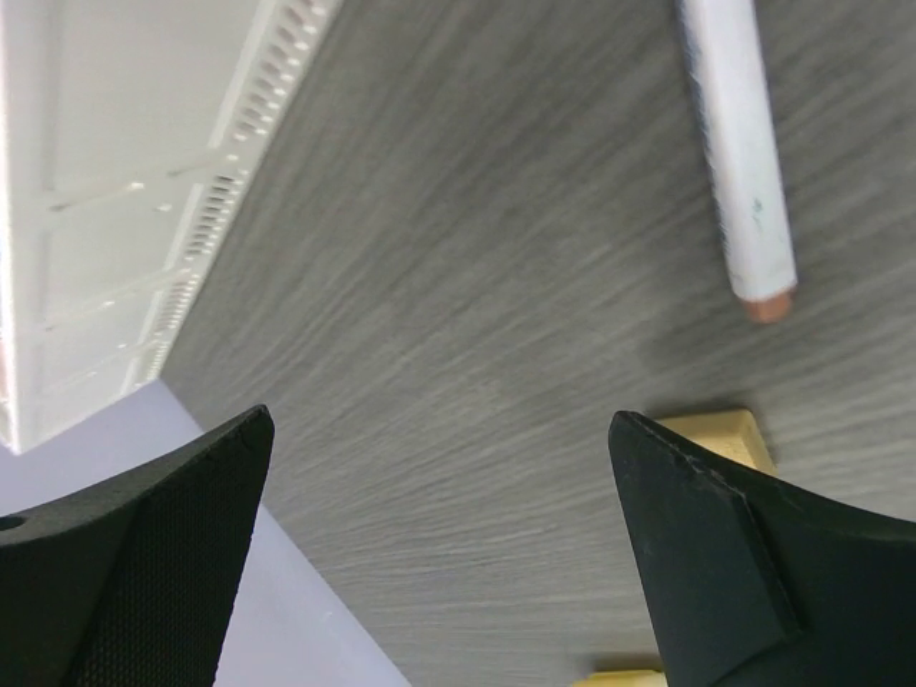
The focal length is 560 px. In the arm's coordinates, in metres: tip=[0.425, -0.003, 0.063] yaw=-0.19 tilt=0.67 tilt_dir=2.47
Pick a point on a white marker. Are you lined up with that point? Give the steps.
White marker: pixel (720, 27)
Spot straight below the gripper: (532, 337)
Error right in the image ≈ 0.039 m
Error up in the image ≈ 0.090 m
Image right, in the arm's axes = (cos(yaw), sin(yaw)) = (cos(-0.19), sin(-0.19)) = (0.982, -0.189)
Image up, in the arm's axes = (-sin(yaw), cos(yaw)) = (0.189, 0.982)
Move = error right · image right + error up · image up = 0.039 · (0.982, -0.189) + 0.090 · (0.189, 0.982) = (0.055, 0.081) m
Target = tip + move = (0.425, -0.003) + (0.055, 0.081) = (0.480, 0.078) m
Length of the move = √(0.055² + 0.081²) = 0.098 m
Lined up (within 0.02 m)? 0.098 ≥ 0.02, so no
